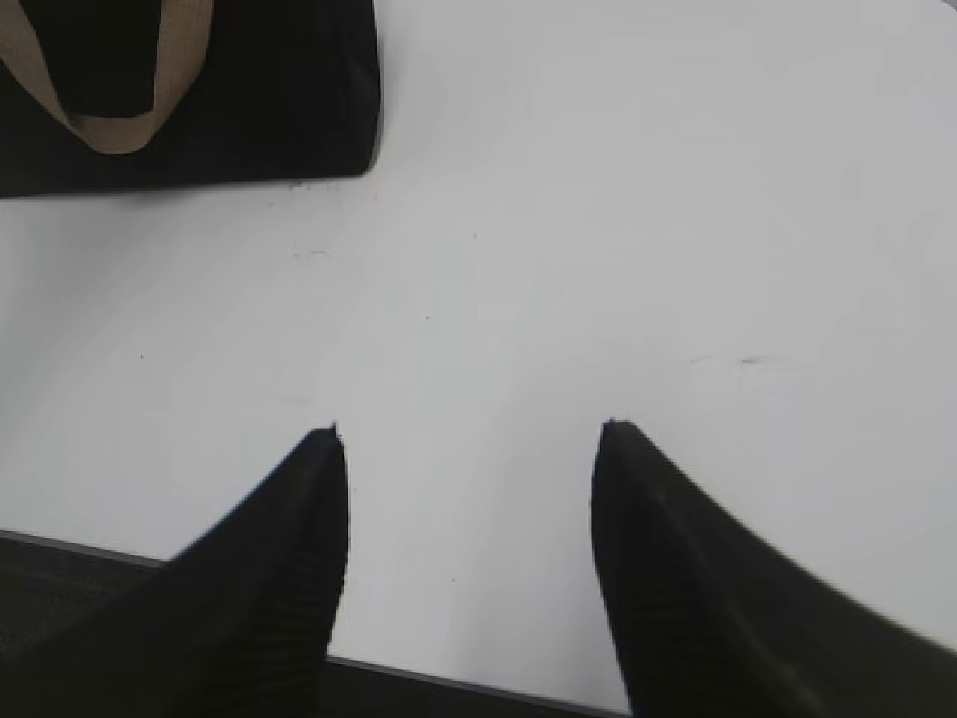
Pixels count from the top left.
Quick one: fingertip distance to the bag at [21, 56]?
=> 39.5cm.
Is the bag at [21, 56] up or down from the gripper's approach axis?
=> Up.
